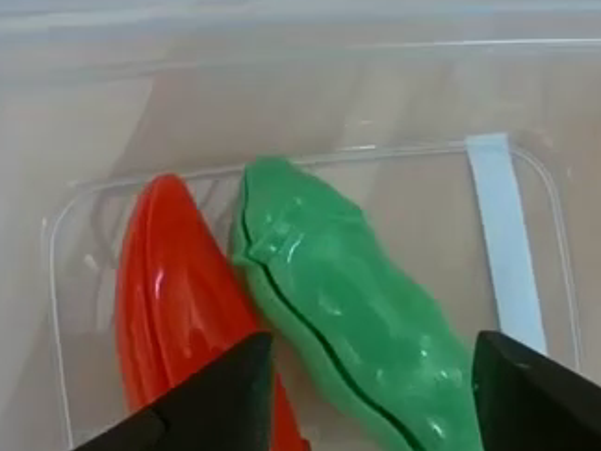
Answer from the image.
Which is at a greater distance from the camera, the spot at (537, 112) or the spot at (149, 362)?
[A] the spot at (537, 112) [B] the spot at (149, 362)
[A]

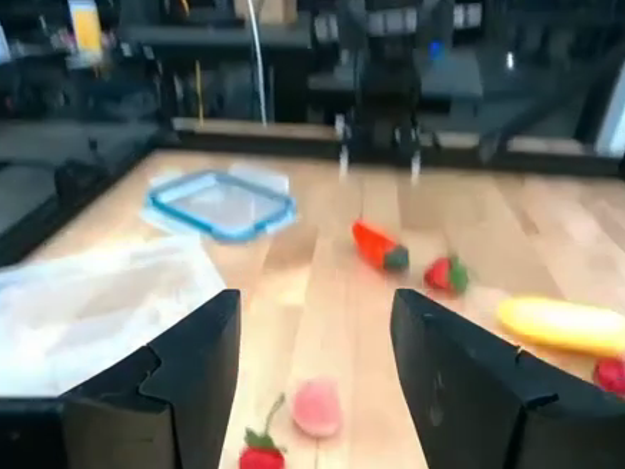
Which is at a greater distance from the camera, the spot at (361, 378) or the spot at (555, 210)?
[A] the spot at (361, 378) [B] the spot at (555, 210)
[B]

